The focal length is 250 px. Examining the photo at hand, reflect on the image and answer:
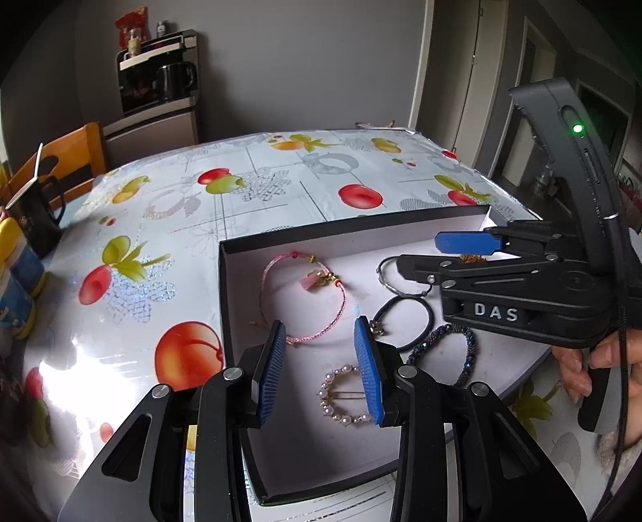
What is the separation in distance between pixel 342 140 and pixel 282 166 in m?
0.171

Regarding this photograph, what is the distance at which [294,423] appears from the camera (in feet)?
0.409

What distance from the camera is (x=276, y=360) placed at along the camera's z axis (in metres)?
0.095

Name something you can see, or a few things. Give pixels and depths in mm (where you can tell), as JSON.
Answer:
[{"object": "pink cord bracelet", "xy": [341, 305]}, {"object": "round pearl clip", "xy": [333, 402], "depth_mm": 135}, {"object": "dark blue beaded bracelet", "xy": [472, 345]}, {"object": "thin silver bangle", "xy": [381, 277]}, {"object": "black hair tie", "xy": [429, 317]}]

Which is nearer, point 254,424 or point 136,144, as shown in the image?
point 254,424

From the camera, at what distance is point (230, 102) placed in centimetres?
98.4

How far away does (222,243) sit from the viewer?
17.1cm

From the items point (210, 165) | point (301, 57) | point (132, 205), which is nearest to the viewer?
point (132, 205)

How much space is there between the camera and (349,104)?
1.202 m

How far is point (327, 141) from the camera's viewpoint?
438 millimetres

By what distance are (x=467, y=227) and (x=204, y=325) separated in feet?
0.936

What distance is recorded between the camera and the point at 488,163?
1909 mm

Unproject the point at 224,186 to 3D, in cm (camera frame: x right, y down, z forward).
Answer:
(-13.2, -10.9, 30.7)

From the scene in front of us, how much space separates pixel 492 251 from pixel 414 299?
74 millimetres

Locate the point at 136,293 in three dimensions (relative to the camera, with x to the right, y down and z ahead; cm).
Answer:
(-17.1, 2.5, 18.1)

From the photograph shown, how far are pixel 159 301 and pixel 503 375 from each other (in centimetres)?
29.1

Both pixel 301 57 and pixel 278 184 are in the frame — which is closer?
pixel 278 184

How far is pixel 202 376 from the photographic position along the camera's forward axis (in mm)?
142
